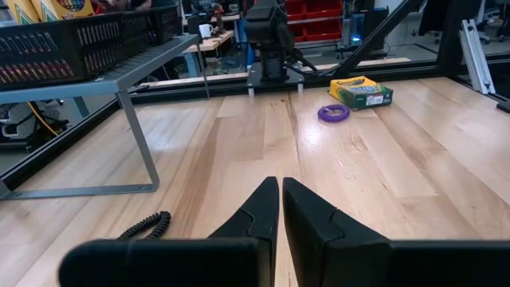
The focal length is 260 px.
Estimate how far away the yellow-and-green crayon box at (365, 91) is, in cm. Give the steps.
True size ≈ 9.7 cm
Opposite edges: (333, 96), (389, 89)
Size in the image = sqrt((389 - 333)^2 + (96 - 89)^2) = 56 px
Distance from the camera = focal length * true size / size in the image = 260 * 9.7 / 56 = 45.0 cm
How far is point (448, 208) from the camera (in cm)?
23.9
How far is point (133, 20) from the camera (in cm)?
34.6
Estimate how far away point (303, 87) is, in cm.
56.2
